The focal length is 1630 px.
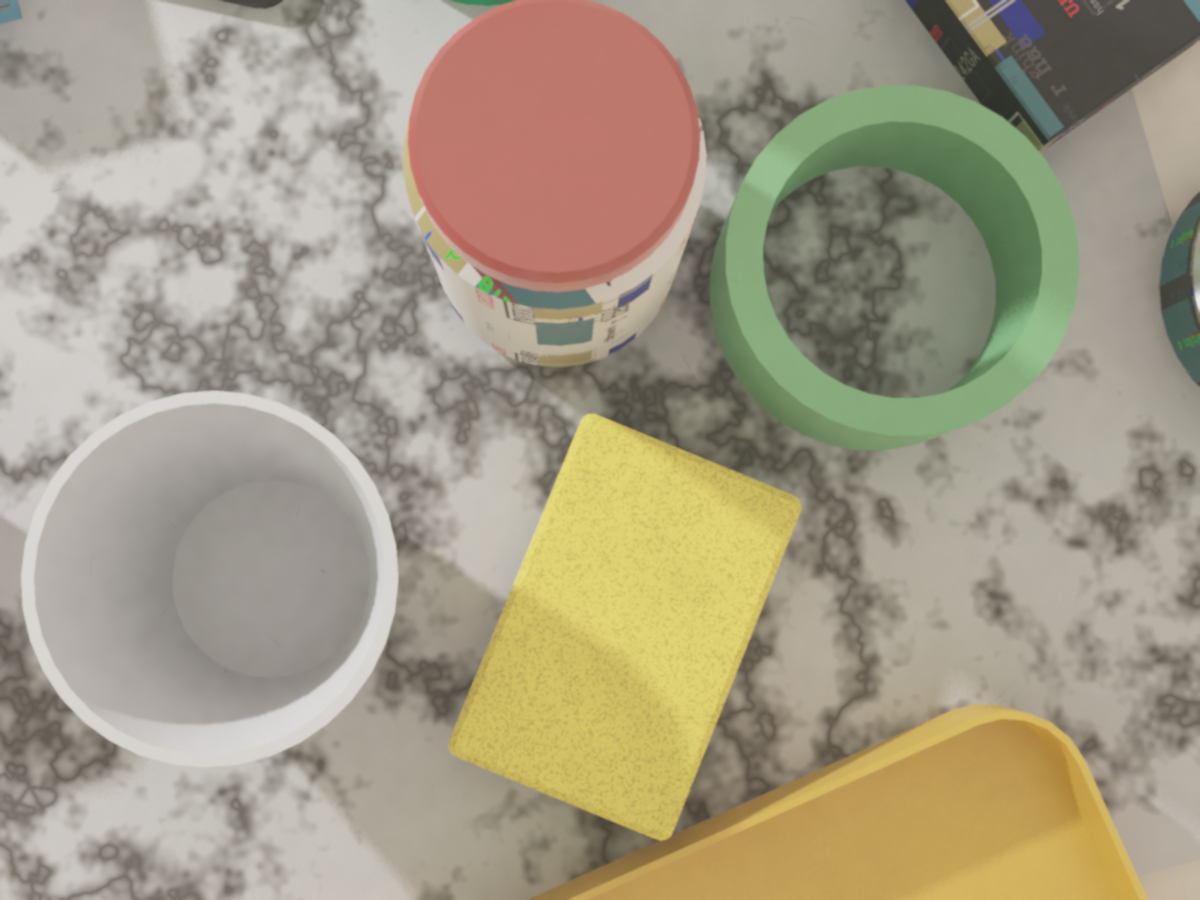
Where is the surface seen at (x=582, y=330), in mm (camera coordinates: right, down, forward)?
(-4, -30, 415)

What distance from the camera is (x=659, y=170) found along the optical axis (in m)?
0.362

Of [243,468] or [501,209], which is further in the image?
[243,468]

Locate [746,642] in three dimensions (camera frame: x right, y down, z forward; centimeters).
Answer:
(4.0, 5.3, 44.6)

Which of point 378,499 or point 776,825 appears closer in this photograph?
point 378,499

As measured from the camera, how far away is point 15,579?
0.477 metres

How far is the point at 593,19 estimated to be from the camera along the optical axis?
0.364m

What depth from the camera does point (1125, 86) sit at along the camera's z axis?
18.48 inches

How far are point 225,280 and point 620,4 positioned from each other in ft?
0.476

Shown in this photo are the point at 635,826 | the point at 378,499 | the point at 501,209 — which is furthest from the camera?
the point at 635,826

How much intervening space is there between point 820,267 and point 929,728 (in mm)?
139

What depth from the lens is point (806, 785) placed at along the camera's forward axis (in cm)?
46.1

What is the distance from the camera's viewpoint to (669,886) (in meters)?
0.471

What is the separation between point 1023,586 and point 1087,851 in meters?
0.078

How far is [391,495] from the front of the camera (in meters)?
0.481

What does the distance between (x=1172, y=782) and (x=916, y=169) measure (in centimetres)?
19.6

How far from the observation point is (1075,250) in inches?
17.43
